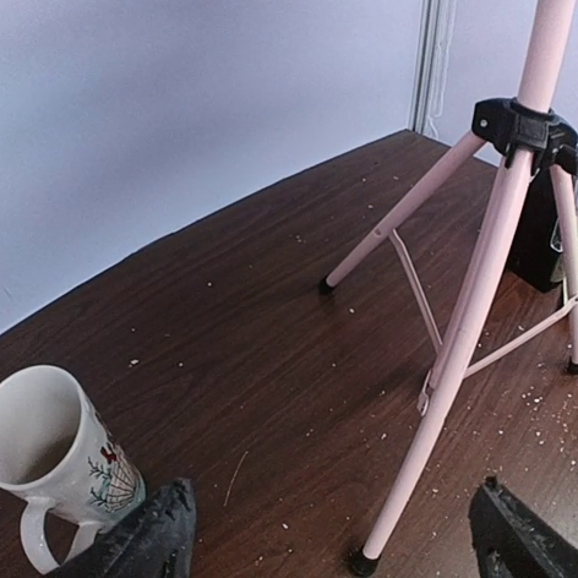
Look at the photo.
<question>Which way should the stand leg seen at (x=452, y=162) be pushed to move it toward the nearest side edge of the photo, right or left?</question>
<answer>right</answer>
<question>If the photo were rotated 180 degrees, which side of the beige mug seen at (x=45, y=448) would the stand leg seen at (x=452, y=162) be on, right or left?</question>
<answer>left</answer>
